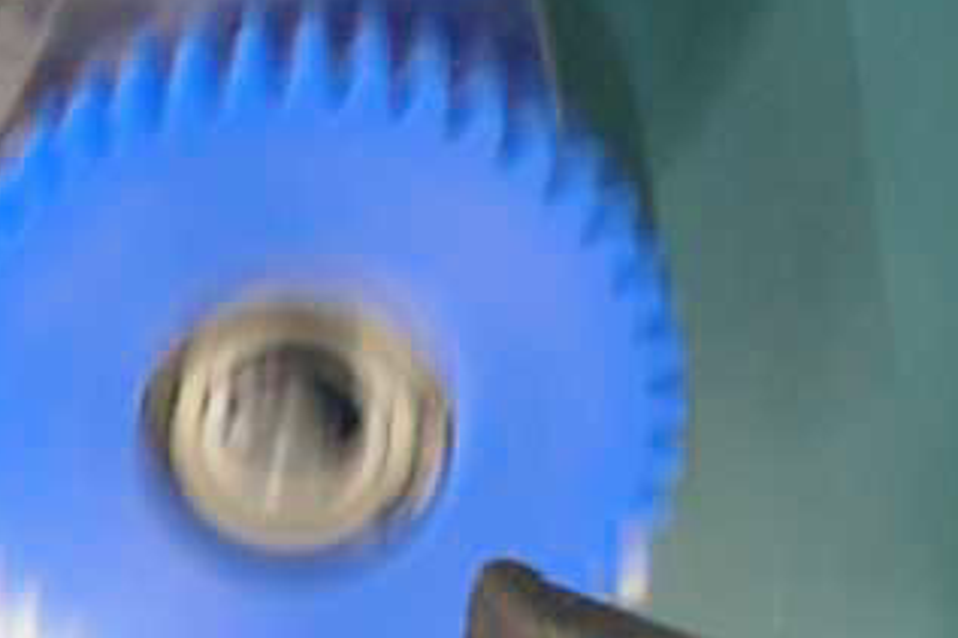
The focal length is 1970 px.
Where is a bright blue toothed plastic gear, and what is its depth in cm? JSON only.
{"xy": [255, 152], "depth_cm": 20.2}
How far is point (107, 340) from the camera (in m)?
0.212
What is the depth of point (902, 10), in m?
0.253
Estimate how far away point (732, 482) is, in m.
0.284
